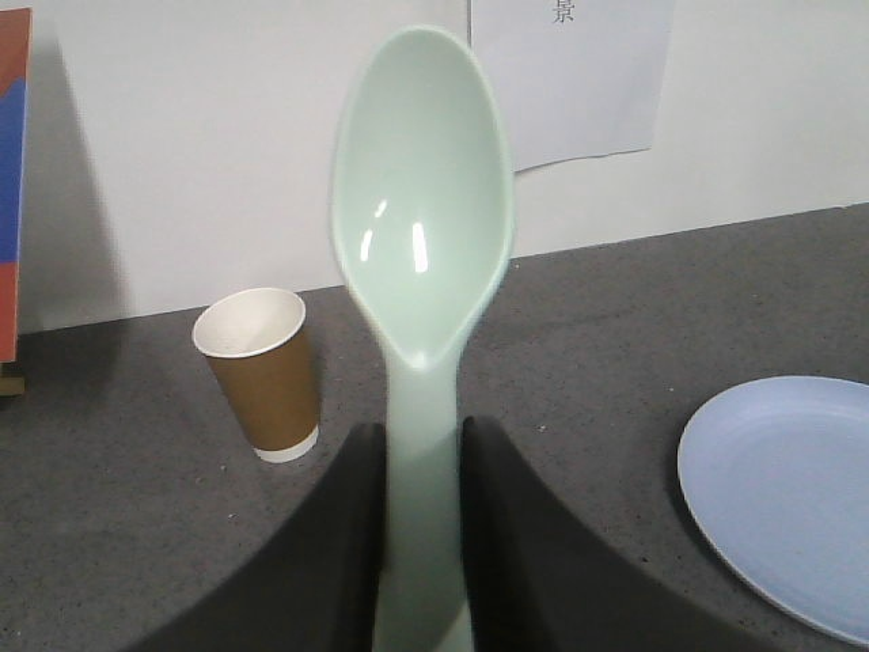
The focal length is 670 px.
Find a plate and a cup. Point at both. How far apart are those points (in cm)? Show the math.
Plate: at (774, 454), depth ≈ 50.8 cm
Cup: at (254, 379), depth ≈ 50.3 cm
Offset in the image plane ≈ 39.5 cm
Depth offset = 50.8 − 50.3 = 0.5 cm
Total distance = √(offset in the image plane² + depth offset²) = √(39.5² + 0.5²) = 39.5 cm
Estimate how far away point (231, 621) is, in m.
0.06
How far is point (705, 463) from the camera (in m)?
0.50
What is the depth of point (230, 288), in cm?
78.0
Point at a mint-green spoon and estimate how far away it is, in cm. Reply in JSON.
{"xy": [424, 173], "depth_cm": 13.6}
